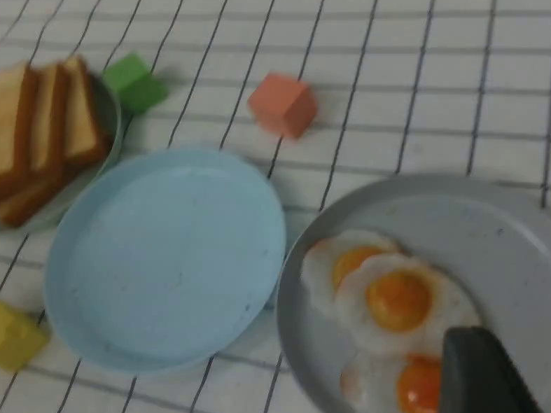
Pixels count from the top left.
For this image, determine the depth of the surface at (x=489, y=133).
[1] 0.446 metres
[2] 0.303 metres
[1] 0.446 metres
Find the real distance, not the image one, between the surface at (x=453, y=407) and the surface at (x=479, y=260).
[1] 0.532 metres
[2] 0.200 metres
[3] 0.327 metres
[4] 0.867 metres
[3] 0.327 metres
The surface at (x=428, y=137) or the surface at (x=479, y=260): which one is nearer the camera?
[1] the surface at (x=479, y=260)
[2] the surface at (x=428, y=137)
[1] the surface at (x=479, y=260)
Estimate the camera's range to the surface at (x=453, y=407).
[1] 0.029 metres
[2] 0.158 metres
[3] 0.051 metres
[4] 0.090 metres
[4] 0.090 metres
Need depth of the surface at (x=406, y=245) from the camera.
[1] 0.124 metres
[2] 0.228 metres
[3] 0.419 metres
[3] 0.419 metres
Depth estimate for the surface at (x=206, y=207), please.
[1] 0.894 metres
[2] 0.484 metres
[2] 0.484 metres
